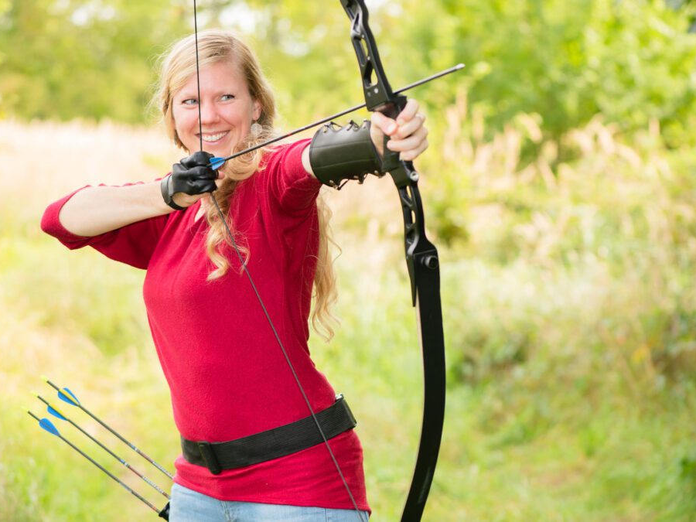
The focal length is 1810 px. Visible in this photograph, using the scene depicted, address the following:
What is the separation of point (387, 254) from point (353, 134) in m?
12.7

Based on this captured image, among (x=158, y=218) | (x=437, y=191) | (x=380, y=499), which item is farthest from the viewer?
(x=437, y=191)

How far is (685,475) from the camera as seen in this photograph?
26.5ft

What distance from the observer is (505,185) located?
17.9 m

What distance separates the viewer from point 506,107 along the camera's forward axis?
72.9ft

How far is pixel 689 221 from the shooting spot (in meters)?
12.5

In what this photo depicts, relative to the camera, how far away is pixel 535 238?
14.4m

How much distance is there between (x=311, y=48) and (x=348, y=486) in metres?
43.2

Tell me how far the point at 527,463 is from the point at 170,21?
4231 cm

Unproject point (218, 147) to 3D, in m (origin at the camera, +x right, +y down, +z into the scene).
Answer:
(-0.28, -0.25, 3.92)

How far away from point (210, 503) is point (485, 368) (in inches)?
327

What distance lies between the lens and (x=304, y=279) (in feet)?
12.5

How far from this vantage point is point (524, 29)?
22919 millimetres

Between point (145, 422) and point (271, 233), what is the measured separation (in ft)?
25.2

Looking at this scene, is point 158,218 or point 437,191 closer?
point 158,218

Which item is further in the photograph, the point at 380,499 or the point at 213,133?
the point at 380,499

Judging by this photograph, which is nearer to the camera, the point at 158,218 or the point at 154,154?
the point at 158,218

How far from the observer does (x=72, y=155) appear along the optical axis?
893 inches

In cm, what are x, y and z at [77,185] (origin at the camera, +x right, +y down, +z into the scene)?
(-311, -87, 2082)

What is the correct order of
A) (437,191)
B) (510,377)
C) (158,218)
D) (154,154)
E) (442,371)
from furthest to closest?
1. (154,154)
2. (437,191)
3. (510,377)
4. (158,218)
5. (442,371)

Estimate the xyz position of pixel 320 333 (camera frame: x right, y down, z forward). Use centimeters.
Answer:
(-7, 17, 428)

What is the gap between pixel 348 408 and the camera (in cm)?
381

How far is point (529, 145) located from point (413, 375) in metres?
11.4
